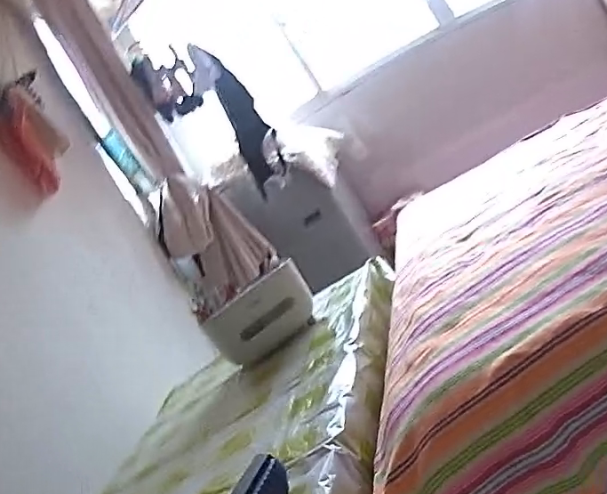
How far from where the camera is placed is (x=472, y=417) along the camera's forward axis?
375 mm

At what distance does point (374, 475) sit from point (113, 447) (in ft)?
3.197

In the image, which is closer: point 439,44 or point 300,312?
point 300,312

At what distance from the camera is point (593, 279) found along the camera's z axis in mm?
407

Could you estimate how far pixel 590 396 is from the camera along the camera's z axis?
1.136 feet

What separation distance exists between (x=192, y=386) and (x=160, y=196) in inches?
41.04

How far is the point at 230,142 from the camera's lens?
2.376m

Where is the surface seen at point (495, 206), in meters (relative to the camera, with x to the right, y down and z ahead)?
(0.326, -0.074, 0.902)

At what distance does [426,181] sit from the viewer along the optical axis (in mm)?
2778

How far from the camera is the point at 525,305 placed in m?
0.446

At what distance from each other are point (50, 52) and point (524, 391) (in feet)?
6.914

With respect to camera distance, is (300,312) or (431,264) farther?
(300,312)

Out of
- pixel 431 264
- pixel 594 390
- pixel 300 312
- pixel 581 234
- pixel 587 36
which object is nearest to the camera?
pixel 594 390

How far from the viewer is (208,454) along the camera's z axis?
66.5 centimetres

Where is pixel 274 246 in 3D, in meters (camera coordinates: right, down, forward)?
(-0.128, -0.006, 2.380)

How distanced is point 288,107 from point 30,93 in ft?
5.180

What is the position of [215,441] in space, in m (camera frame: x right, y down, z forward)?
(-0.126, 0.251, 0.693)

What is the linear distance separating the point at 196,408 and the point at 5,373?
484 mm

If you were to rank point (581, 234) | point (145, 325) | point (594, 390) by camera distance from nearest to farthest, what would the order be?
point (594, 390), point (581, 234), point (145, 325)

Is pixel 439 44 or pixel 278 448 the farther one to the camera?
pixel 439 44

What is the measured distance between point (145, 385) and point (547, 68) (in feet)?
7.844

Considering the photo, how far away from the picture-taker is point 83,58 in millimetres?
1951

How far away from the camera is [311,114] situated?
2.826 metres
